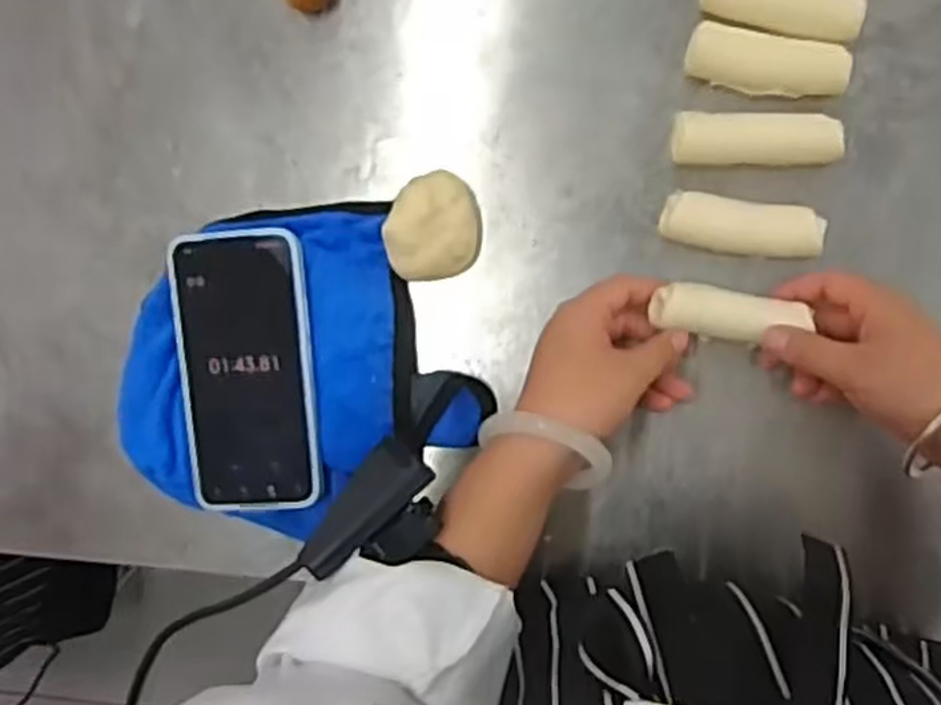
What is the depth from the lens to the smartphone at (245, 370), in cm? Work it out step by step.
Edges: (233, 230), (259, 513)
True size across the line of sight ≈ 16.0 cm
Apparent size = √((259 − 233)² + (513 − 230)²) = 284 px
Focal length ≈ 920 px
Depth = focal length × true size / apparent size = 920 × 16.0 / 284 = 51.8 cm
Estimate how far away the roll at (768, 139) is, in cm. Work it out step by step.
Edges: (670, 139), (845, 140)
True size across the line of sight ≈ 9.6 cm
Apparent size = √((845 − 670)² + (140 − 139)²) = 175 px
Depth = focal length × true size / apparent size = 920 × 9.6 / 175 = 50.5 cm
